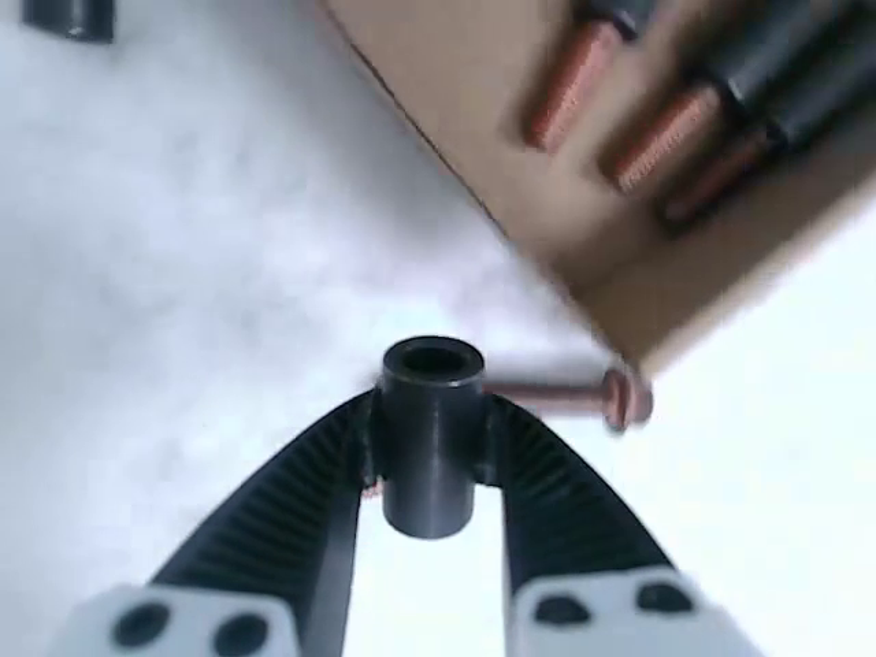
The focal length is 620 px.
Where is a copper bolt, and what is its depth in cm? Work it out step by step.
Pixel: (594, 44)
Edges: (552, 73), (587, 95)
Span in the image = sqrt((587 - 552)^2 + (95 - 73)^2) = 41 px
Physical span: about 1.0 cm
Distance from the camera = focal length * physical span / span in the image = 620 * 1.0 / 41 = 15.1 cm
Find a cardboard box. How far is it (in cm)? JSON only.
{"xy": [457, 65], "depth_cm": 15.0}
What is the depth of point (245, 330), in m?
0.161
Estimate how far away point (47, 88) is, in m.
0.142
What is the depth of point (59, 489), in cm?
16.5
